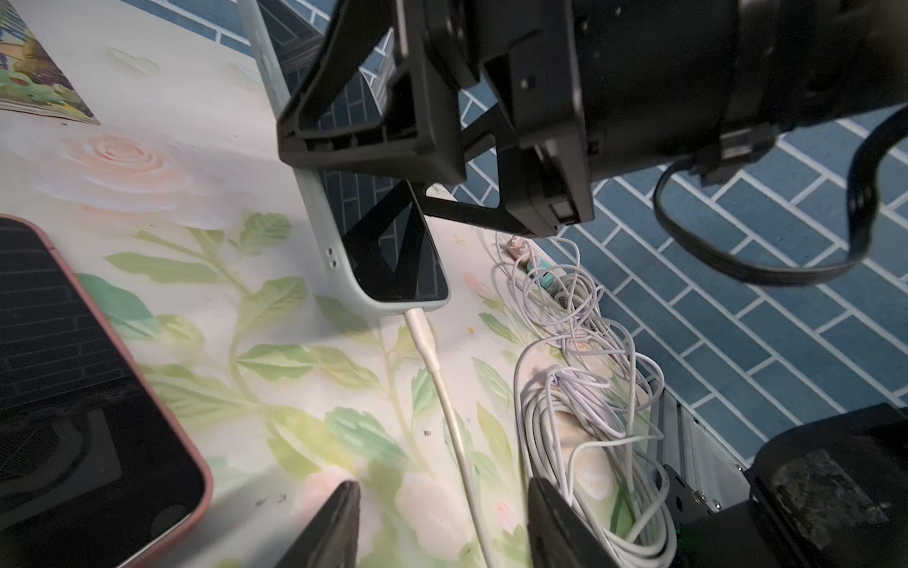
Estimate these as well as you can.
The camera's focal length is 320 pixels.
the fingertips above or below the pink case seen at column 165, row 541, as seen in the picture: above
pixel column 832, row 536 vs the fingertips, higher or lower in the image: lower
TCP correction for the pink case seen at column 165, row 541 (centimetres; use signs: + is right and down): -9, 2
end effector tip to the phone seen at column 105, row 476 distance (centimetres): 11
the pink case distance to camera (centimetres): 10
